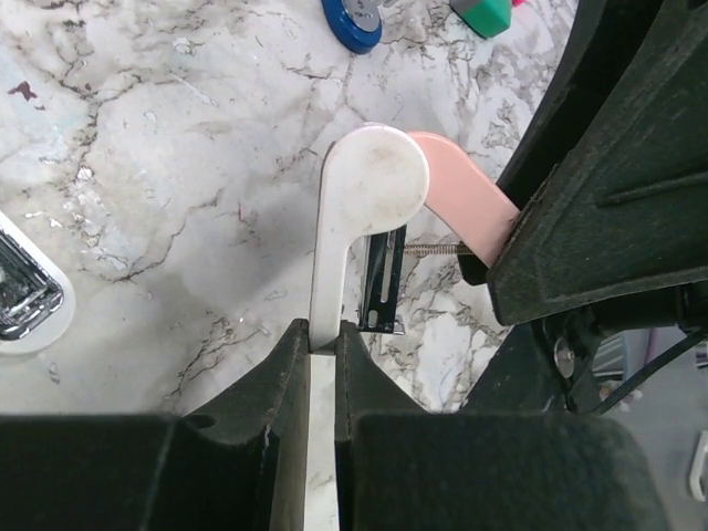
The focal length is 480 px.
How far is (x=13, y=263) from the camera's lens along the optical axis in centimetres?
11.8

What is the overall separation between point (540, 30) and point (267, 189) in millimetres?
357

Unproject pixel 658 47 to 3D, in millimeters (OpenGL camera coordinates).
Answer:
(64, 46, -101)

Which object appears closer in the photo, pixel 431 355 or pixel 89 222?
pixel 89 222

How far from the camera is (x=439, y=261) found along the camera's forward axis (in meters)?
0.276

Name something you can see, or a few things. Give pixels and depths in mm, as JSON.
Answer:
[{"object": "pink-and-white stapler", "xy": [361, 188], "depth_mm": 118}]

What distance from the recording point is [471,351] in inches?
11.16

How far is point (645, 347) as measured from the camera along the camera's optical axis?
17.96 inches

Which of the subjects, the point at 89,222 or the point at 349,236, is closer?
the point at 349,236

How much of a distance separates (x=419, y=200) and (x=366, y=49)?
169 millimetres

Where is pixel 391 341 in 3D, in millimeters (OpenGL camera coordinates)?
(18, -37, -237)

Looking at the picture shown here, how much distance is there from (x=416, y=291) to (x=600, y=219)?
150 millimetres

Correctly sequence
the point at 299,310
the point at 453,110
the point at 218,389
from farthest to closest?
the point at 453,110 > the point at 299,310 > the point at 218,389

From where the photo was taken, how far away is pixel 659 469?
18.58 inches

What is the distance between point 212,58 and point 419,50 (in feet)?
0.505

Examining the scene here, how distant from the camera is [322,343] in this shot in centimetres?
12.1

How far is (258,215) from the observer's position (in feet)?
0.639

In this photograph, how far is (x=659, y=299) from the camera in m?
0.353
